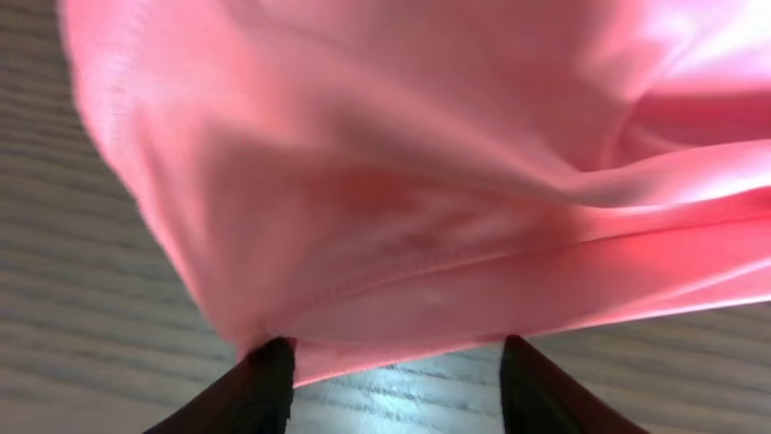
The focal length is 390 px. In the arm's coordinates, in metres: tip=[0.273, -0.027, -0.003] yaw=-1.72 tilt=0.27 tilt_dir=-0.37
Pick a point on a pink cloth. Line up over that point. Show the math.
Pink cloth: at (431, 175)
Going straight down, the gripper lands at: (383, 337)
Gap right in the image ≈ 0.011 m
Gap up in the image ≈ 0.043 m
Image right, in the arm's axes = (cos(yaw), sin(yaw)) = (cos(-1.72), sin(-1.72)) = (-0.149, -0.989)
Image up, in the arm's axes = (-sin(yaw), cos(yaw)) = (0.989, -0.149)
Move = gap right × image right + gap up × image up = 0.011 × (-0.149, -0.989) + 0.043 × (0.989, -0.149) = (0.041, -0.017) m
Target = tip + move = (0.273, -0.027) + (0.041, -0.017) = (0.314, -0.044) m
Distance to move = √(0.041² + (-0.017)²) = 0.044 m
Lined up to begin with (within 0.02 m)? 0.044 ≥ 0.02, so no
